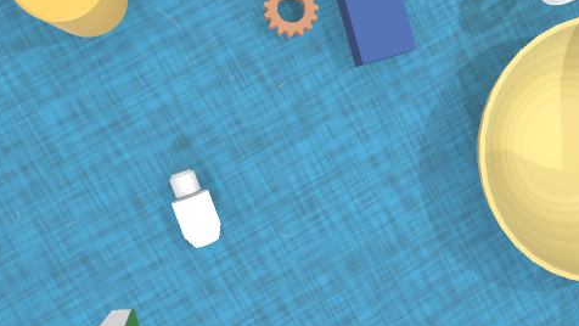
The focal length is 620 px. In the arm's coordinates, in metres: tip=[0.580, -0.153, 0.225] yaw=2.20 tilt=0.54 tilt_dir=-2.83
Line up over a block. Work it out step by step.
Block: pixel (375, 21)
Where the gripper would land: (296, 194)
Offset right in the image ≈ 0.044 m
Offset up in the image ≈ 0.095 m
Image right, in the arm's axes = (cos(yaw), sin(yaw)) = (cos(2.20), sin(2.20)) = (-0.589, 0.808)
Image up, in the arm's axes = (-sin(yaw), cos(yaw)) = (-0.808, -0.589)
Move = offset right × image right + offset up × image up = 0.044 × (-0.589, 0.808) + 0.095 × (-0.808, -0.589) = (-0.103, -0.020) m
Target = tip + move = (0.580, -0.153) + (-0.103, -0.020) = (0.477, -0.173) m
Distance to move = √((-0.103)² + (-0.020)²) = 0.105 m
Lined up to begin with (within 0.02 m)? 0.105 ≥ 0.02, so no
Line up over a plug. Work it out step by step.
Plug: pixel (195, 209)
Where the gripper would land: (296, 194)
Offset right in the image ≈ -0.055 m
Offset up in the image ≈ -0.002 m
Image right, in the arm's axes = (cos(yaw), sin(yaw)) = (cos(2.20), sin(2.20)) = (-0.589, 0.808)
Image up, in the arm's axes = (-sin(yaw), cos(yaw)) = (-0.808, -0.589)
Move = offset right × image right + offset up × image up = -0.055 × (-0.589, 0.808) + (-0.002) × (-0.808, -0.589) = (0.034, -0.043) m
Target = tip + move = (0.580, -0.153) + (0.034, -0.043) = (0.614, -0.196) m
Distance to move = √(0.034² + (-0.043)²) = 0.055 m
Lined up to begin with (within 0.02 m)? 0.055 ≥ 0.02, so no
